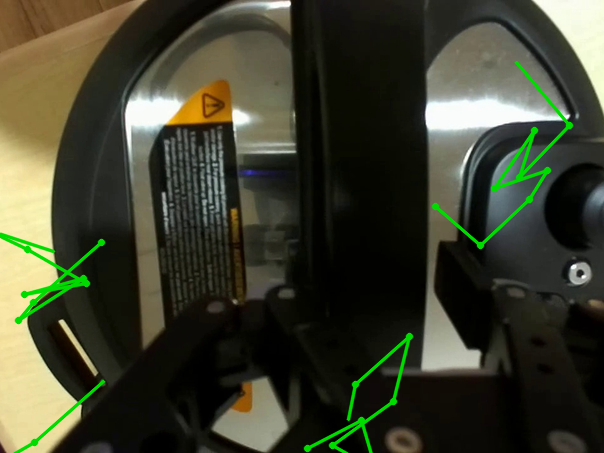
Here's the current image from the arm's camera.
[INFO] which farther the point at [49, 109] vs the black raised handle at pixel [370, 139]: point at [49, 109]
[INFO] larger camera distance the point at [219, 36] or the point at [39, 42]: point at [39, 42]
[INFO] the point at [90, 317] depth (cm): 19.0
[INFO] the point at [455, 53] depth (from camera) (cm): 18.3
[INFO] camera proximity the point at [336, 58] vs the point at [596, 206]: point at [336, 58]
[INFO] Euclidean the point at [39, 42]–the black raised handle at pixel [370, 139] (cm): 43.6
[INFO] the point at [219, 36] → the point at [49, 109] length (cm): 35.3
